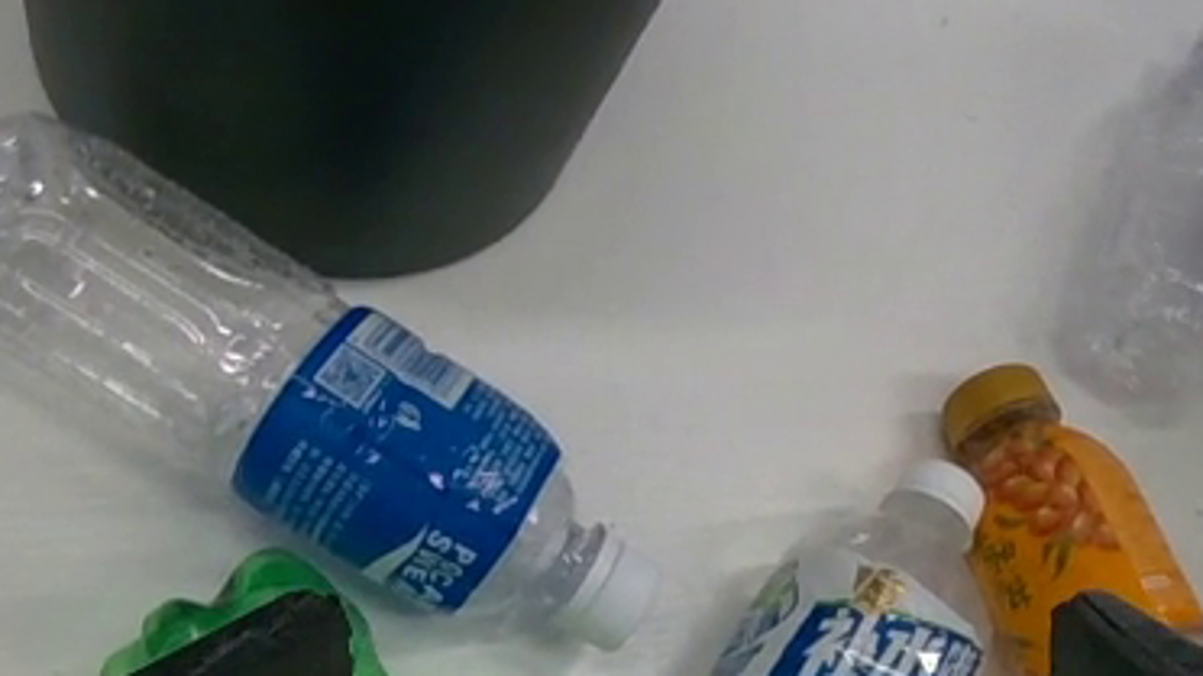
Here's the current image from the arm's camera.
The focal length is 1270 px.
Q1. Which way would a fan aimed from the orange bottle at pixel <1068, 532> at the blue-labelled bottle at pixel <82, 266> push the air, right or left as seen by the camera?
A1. left

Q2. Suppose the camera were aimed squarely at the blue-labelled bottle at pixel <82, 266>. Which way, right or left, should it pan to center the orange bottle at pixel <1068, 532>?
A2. right

